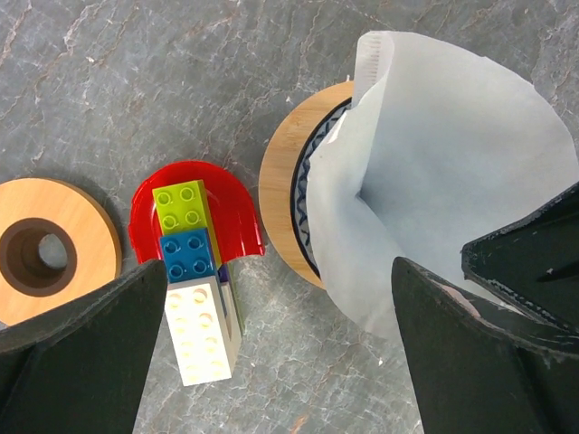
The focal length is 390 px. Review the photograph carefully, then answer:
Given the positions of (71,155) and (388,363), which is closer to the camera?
(71,155)

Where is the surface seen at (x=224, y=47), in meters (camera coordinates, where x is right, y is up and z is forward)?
(-0.049, 0.129, 0.296)

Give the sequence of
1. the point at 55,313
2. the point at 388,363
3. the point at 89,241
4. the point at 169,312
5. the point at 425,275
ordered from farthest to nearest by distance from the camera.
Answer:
the point at 388,363
the point at 89,241
the point at 169,312
the point at 425,275
the point at 55,313

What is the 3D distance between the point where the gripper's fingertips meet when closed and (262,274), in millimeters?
171

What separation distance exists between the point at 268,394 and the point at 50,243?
220 mm

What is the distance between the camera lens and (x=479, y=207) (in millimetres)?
164

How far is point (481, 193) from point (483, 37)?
197 millimetres

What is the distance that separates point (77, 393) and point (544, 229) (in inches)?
5.57

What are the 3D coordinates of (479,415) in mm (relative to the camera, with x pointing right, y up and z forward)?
(40, -42, 83)

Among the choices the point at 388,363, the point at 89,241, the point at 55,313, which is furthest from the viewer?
the point at 388,363

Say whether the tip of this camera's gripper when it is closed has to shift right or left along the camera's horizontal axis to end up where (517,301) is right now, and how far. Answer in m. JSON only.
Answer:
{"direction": "right", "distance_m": 0.077}

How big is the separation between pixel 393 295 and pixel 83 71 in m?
0.29

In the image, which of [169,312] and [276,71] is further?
[276,71]

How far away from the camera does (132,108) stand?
11.86 inches

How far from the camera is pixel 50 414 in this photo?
0.07m

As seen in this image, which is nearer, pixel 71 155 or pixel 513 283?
pixel 513 283

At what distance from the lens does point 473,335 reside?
85mm

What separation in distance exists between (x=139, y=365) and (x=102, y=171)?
0.23m

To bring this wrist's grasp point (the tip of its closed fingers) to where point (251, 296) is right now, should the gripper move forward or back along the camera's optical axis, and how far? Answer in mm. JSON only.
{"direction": "forward", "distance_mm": 171}

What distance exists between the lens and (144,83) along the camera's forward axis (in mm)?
299

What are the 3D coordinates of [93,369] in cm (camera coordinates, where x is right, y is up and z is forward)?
(-4.6, -3.6, 9.0)

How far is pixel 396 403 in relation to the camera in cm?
33.2

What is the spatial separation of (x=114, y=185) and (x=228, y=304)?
13.2 cm

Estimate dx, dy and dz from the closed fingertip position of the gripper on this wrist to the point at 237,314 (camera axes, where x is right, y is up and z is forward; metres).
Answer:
(-0.037, -0.058, 0.160)

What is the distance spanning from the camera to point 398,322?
0.14 m

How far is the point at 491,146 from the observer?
0.488 ft

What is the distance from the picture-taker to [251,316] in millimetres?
322
